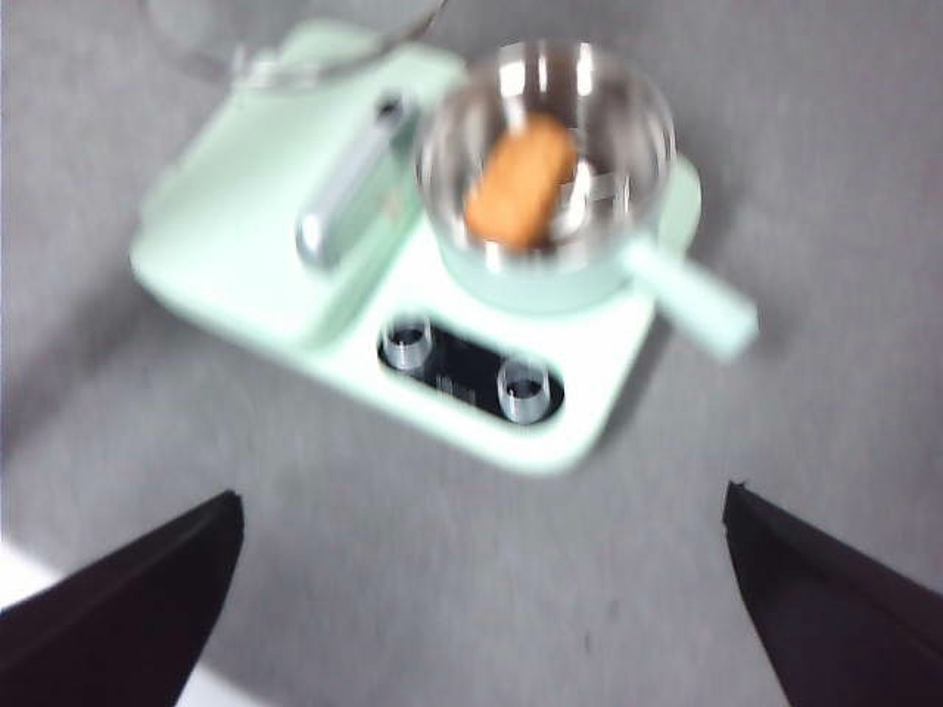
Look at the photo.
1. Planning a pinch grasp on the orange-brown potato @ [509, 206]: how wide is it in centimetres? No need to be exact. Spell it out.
Five centimetres
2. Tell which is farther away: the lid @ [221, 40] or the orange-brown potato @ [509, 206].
The lid
